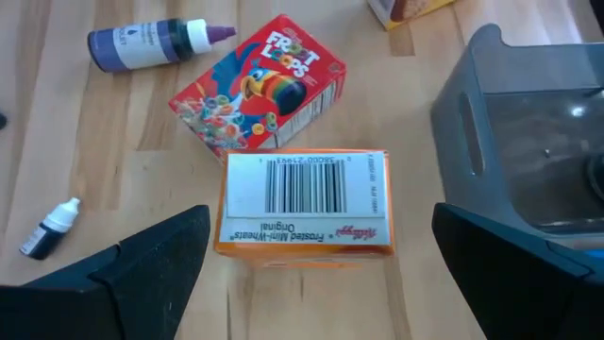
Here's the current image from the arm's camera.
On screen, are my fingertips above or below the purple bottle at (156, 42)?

Below.

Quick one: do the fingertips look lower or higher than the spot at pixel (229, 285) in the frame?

Higher.

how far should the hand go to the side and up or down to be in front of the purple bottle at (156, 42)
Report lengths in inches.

left: 5 / up: 3

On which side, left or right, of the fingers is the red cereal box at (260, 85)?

left

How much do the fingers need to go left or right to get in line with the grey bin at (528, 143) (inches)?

right: 7

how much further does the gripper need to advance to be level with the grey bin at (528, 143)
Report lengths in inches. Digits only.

6

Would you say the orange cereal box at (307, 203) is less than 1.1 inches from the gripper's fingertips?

Yes.

